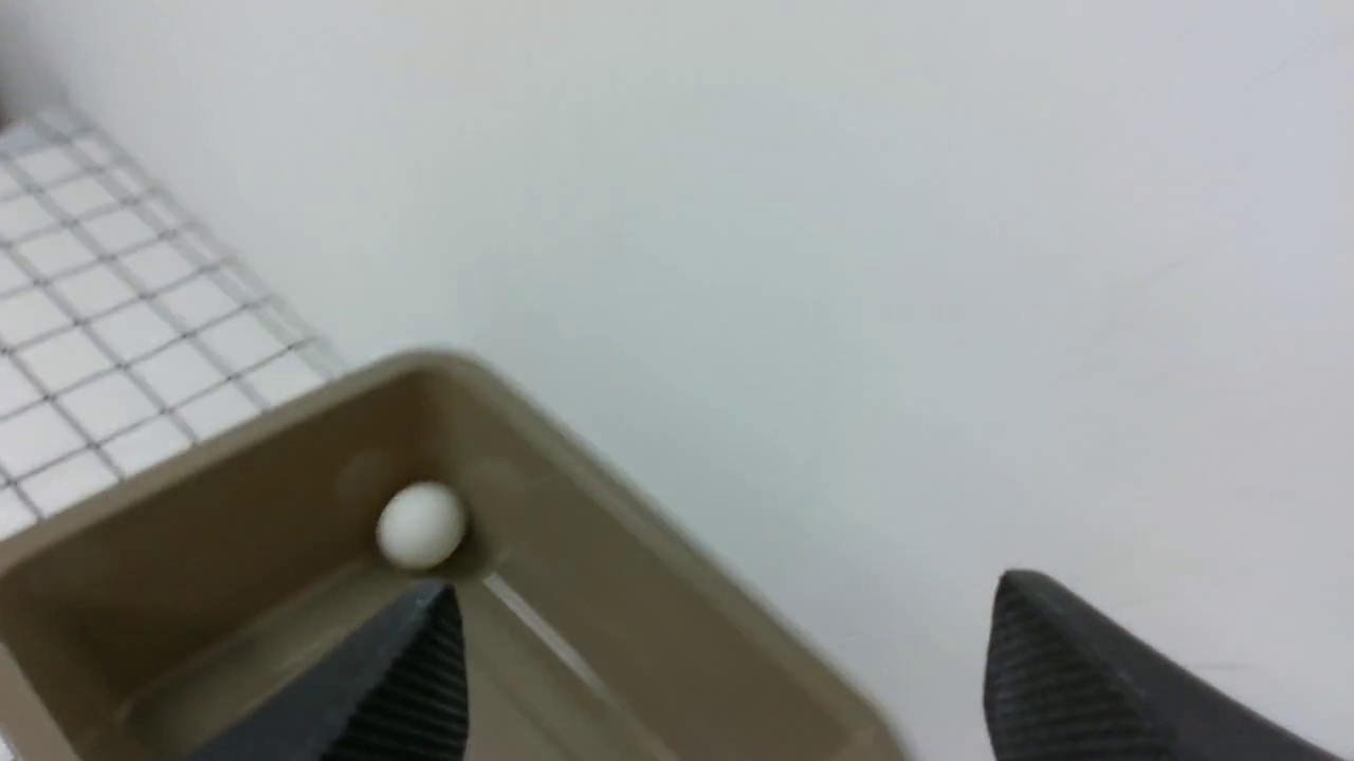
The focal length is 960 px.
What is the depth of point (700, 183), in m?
0.33
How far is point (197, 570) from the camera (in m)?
0.44
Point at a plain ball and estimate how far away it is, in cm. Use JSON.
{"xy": [420, 526], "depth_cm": 49.4}
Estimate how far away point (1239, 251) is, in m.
0.23
